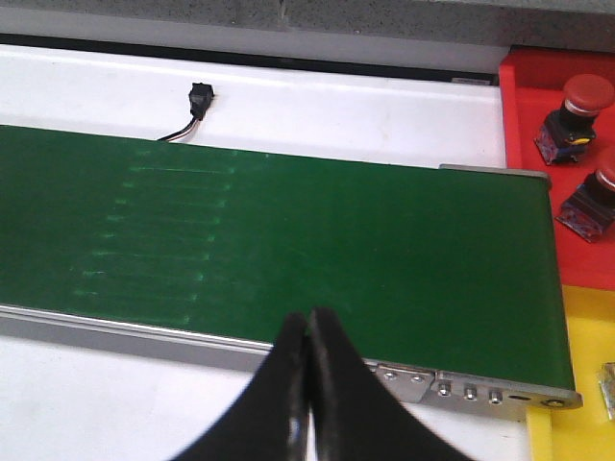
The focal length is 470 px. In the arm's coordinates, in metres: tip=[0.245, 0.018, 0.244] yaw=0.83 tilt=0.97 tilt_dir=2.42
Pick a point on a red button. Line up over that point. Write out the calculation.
Red button: pixel (590, 91)
Going straight down, the gripper lands at: (326, 460)
Gap right in the picture: about 0.217 m
Gap up in the picture: about 0.259 m
Picture right, in the arm's axes = (cos(yaw), sin(yaw)) = (cos(0.83), sin(0.83)) = (0.675, 0.738)
Picture up, in the arm's axes = (-sin(yaw), cos(yaw)) = (-0.738, 0.675)
Move = gap right * picture right + gap up * picture up = 0.217 * (0.675, 0.738) + 0.259 * (-0.738, 0.675) = (-0.045, 0.335) m
Goal = tip + move = (0.245, 0.018) + (-0.045, 0.335) = (0.200, 0.353) m
Length of the move = sqrt((-0.045)^2 + 0.335^2) = 0.338 m
Lined up to begin with (within 0.02 m)? 0.338 >= 0.02, so no
